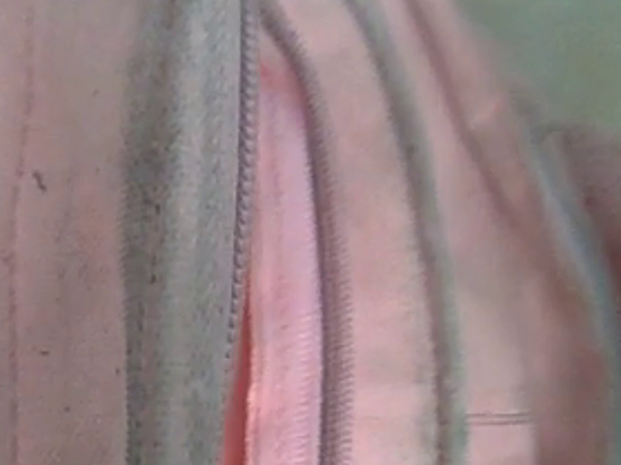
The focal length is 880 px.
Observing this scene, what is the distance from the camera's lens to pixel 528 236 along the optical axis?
271 mm

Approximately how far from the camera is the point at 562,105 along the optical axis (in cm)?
29.2

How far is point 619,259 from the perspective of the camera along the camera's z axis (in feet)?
0.910

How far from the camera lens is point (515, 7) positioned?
0.967 ft

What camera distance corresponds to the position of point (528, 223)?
27.2 cm

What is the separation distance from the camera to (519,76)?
0.955ft

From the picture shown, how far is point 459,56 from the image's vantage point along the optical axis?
27.6 cm

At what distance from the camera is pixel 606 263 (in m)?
0.277
